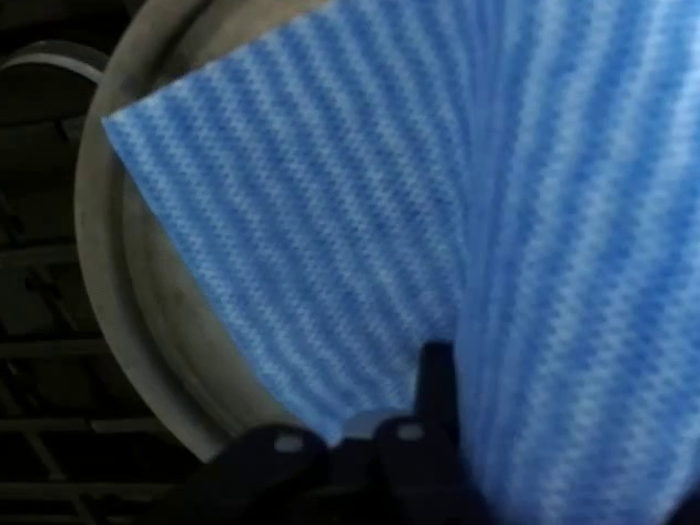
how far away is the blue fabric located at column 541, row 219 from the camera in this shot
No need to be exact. Roughly 12 centimetres.
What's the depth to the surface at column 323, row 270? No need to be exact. 16 centimetres from the camera.
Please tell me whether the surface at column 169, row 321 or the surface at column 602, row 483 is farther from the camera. The surface at column 169, row 321 is deeper.
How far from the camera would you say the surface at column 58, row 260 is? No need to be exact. Its depth is about 34 centimetres.
